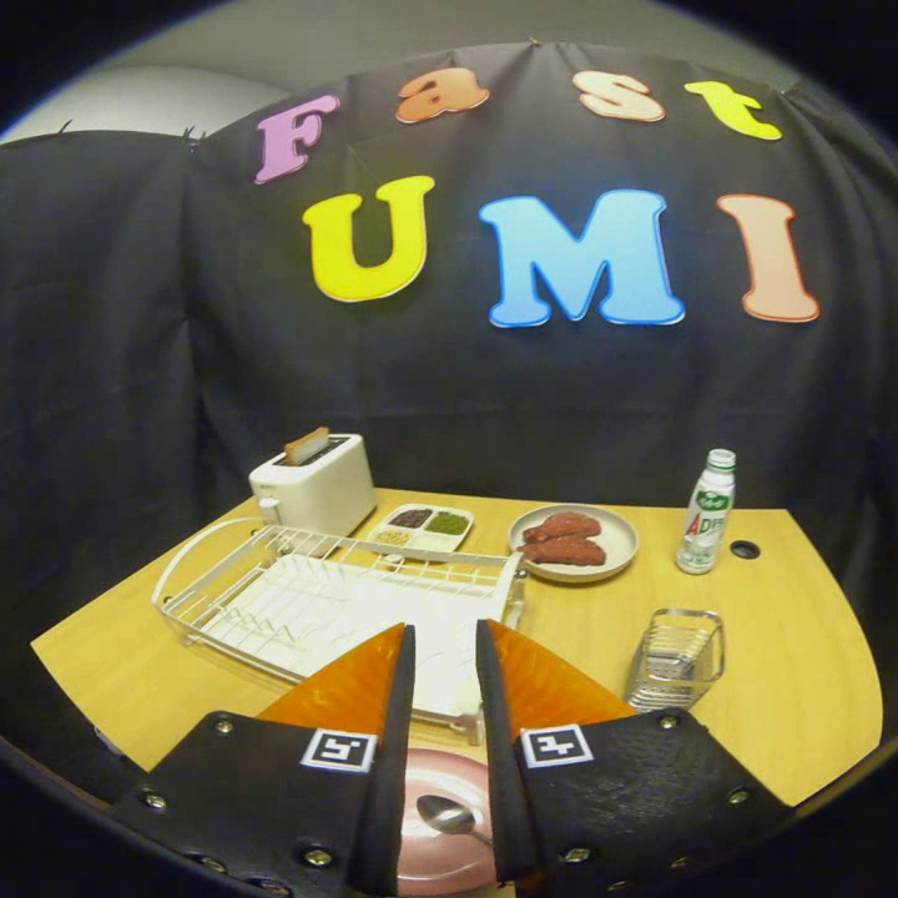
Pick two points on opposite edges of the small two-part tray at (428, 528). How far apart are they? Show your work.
True span ~ 17.3 cm
Edges: (372, 529), (471, 527)
Span in pixels = sqrt((471 - 372)**2 + (529 - 527)**2) = 99 px
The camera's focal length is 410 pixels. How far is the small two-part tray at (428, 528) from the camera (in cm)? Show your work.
Distance = focal length * true span / span in pixels = 410 * 17.3 / 99 = 71.6 cm
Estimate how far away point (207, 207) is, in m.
0.723
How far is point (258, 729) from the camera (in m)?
0.065
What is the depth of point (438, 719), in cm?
28.9
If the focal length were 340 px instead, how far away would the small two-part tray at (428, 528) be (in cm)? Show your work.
Distance = focal length * true span / span in pixels = 340 * 17.3 / 99 = 59.4 cm
